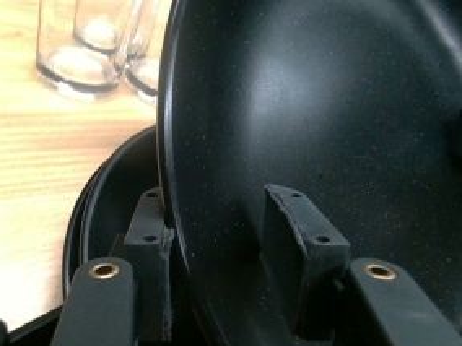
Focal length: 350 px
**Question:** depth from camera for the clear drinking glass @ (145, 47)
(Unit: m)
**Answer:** 0.245 metres

